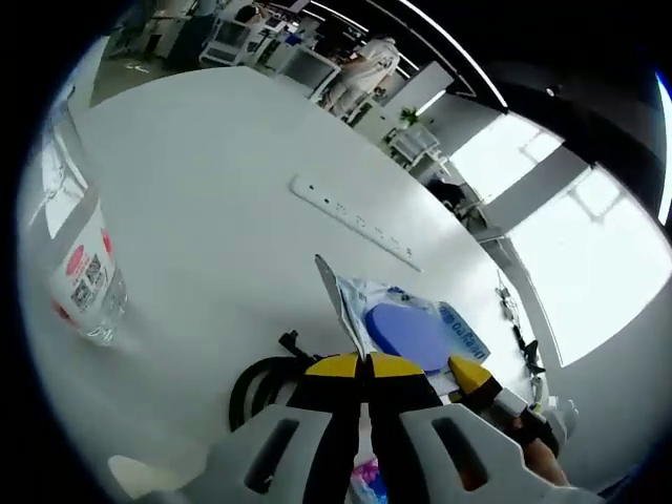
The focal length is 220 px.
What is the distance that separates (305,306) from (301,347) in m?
0.044

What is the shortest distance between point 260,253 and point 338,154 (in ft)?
1.252

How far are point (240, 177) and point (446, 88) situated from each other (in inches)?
253.94

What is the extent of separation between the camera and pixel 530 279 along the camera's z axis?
184.4cm

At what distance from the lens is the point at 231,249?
0.639 feet

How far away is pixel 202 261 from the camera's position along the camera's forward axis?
0.166 metres

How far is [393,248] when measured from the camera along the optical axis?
0.410 m

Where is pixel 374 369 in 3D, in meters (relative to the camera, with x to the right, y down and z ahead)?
(0.007, 0.050, 0.093)

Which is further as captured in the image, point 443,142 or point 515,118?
point 443,142

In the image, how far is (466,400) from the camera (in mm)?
164

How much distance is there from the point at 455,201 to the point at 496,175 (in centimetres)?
129.6

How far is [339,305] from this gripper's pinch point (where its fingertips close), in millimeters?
26

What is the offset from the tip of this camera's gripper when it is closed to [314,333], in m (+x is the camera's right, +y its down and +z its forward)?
(-0.040, 0.023, 0.084)

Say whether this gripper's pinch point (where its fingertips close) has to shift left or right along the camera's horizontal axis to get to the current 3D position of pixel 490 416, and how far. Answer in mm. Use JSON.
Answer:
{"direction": "right", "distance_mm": 121}

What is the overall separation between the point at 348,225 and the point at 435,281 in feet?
0.757

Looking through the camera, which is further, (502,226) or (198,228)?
(502,226)

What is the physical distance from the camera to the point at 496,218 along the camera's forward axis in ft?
8.344

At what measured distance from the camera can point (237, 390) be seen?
12.4cm

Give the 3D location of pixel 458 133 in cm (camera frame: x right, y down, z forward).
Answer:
(211.4, -263.8, 382.7)

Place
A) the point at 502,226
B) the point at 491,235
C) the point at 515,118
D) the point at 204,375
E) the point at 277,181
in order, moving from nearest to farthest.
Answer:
the point at 204,375 → the point at 277,181 → the point at 491,235 → the point at 502,226 → the point at 515,118

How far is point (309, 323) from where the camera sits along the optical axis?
21.0 centimetres

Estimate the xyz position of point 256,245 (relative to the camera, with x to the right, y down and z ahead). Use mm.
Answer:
(-108, -14, 219)

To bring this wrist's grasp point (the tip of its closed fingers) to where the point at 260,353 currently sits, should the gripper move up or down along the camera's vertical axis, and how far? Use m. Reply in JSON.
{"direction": "down", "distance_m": 0.028}

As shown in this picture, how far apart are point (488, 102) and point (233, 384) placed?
18.029ft

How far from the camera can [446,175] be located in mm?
2984

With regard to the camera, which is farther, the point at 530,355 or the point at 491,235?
the point at 491,235

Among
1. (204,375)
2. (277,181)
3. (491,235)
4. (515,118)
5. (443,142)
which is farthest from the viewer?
(443,142)
